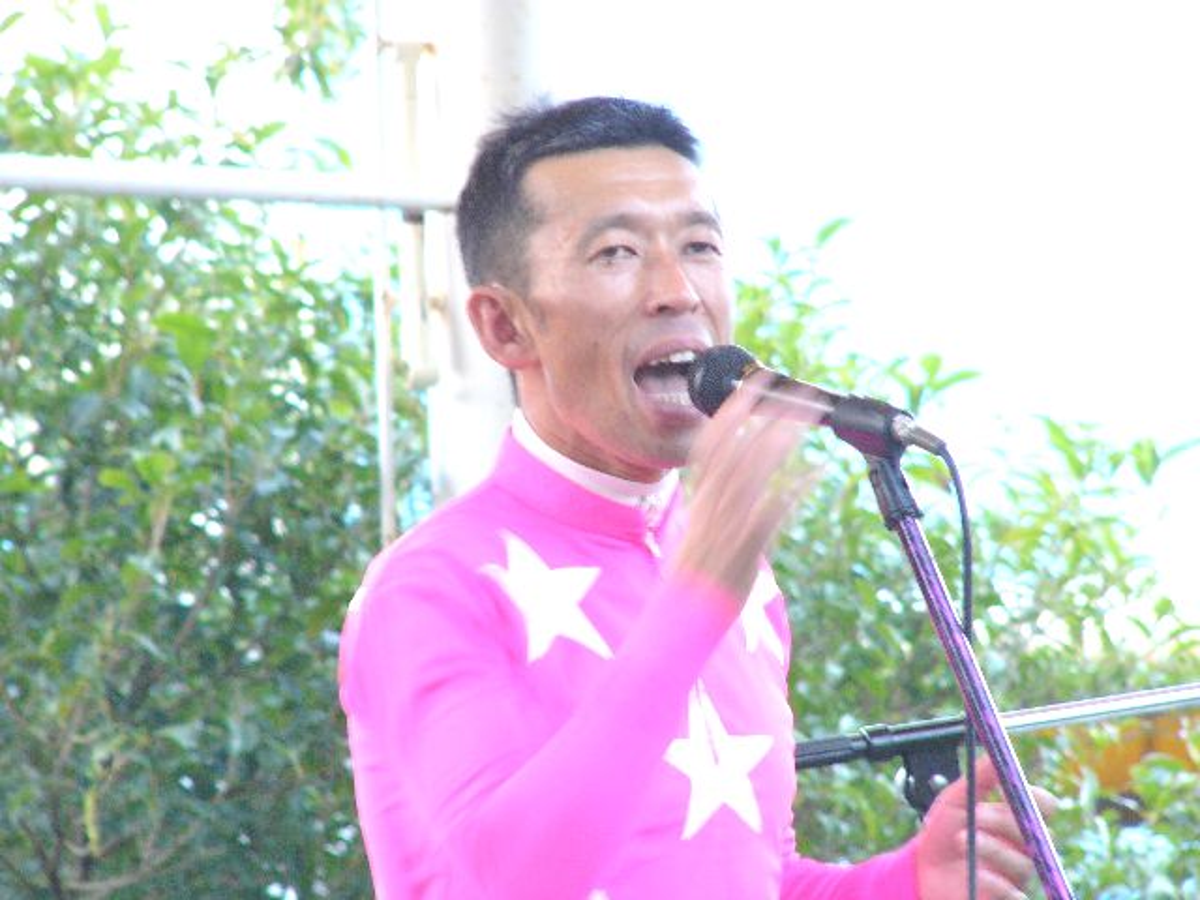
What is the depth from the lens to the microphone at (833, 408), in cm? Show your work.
Edges: (686, 378), (944, 441)
Actual span across the line of sight ≈ 17.2 cm
Apparent span = √((944 - 686)² + (441 - 378)²) = 266 px
Focal length ≈ 13470 px
Distance from the camera = focal length · actual span / apparent span = 13470 · 17.2 / 266 = 871.0 cm
